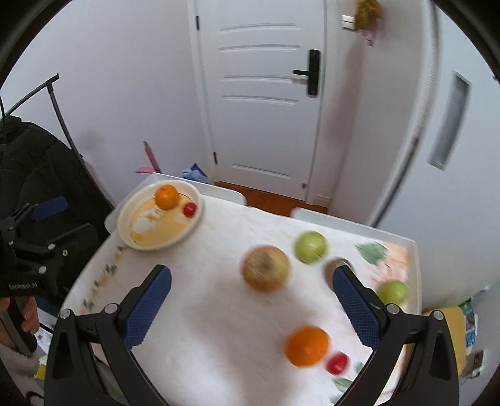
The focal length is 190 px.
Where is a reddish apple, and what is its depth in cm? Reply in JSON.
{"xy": [265, 268], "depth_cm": 24.7}
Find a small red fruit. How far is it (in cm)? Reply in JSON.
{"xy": [337, 363], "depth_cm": 17.6}
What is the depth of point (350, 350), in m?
0.195
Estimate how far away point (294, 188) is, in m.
1.387
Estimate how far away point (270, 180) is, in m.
1.427
